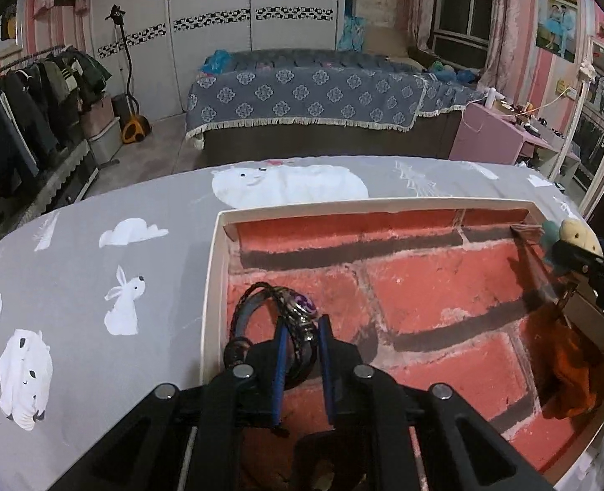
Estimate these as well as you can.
* **the point at (137,96)/the point at (81,266) closer to camera:** The point at (81,266)
* **farther target (the point at (414,108), the point at (198,301)):** The point at (414,108)
* **the point at (366,112) distance to camera:** 1.22 m
